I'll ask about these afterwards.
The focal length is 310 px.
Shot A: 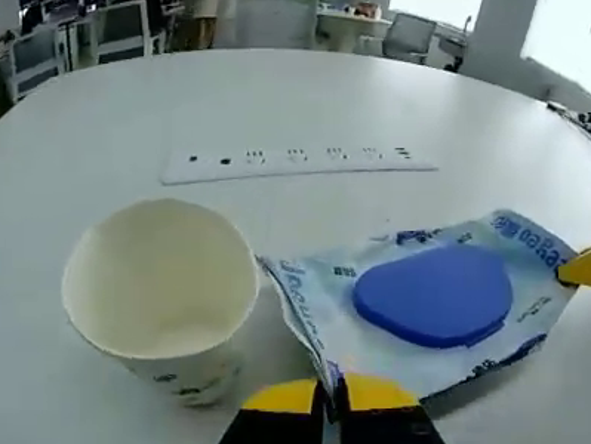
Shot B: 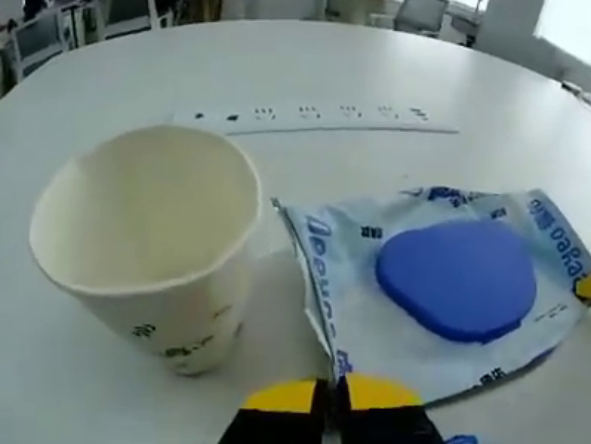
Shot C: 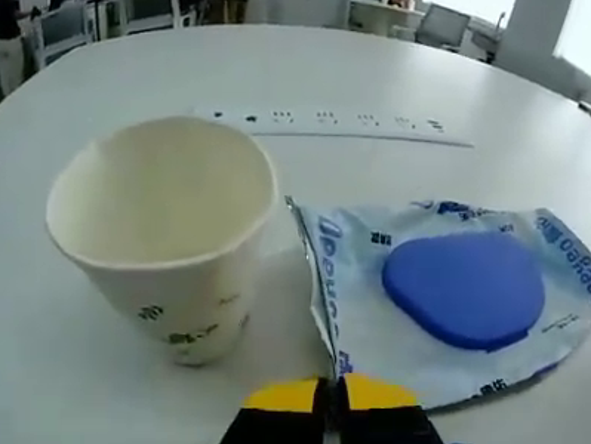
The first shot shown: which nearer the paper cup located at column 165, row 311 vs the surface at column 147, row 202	surface at column 147, row 202
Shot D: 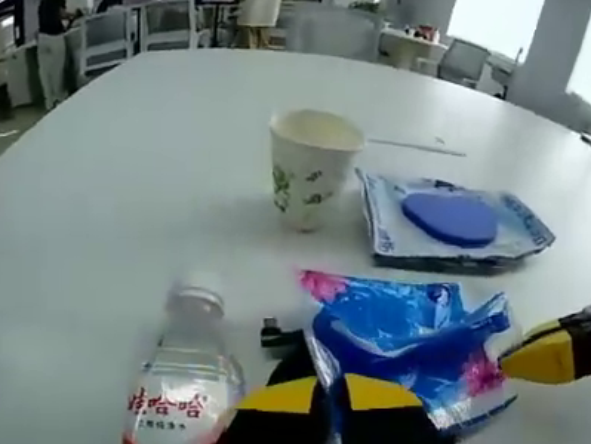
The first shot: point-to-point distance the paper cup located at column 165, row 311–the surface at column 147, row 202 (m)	0.057
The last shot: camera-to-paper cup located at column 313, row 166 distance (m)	0.210
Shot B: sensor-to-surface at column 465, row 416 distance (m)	0.104
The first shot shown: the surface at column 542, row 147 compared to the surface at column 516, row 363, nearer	surface at column 516, row 363
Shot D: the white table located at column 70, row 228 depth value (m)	0.229
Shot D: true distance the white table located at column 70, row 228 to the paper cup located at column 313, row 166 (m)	0.221
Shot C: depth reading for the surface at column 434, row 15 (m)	2.160
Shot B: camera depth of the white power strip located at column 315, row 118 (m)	0.275
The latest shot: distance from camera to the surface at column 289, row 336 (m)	0.167
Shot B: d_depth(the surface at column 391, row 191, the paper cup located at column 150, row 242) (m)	0.090
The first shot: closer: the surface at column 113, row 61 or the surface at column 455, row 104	surface at column 455, row 104
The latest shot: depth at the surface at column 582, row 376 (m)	0.098
